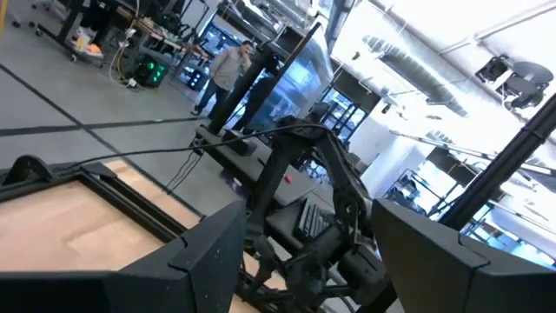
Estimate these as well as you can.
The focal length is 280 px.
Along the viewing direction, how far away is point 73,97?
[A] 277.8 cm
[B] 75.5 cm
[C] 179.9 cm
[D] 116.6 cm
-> [A] 277.8 cm
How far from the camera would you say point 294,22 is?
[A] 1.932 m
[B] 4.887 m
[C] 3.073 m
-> [B] 4.887 m
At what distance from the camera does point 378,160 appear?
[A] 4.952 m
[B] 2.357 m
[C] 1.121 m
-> [A] 4.952 m
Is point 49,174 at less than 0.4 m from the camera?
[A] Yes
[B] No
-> [B] No
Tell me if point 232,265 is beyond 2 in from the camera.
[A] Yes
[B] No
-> [A] Yes
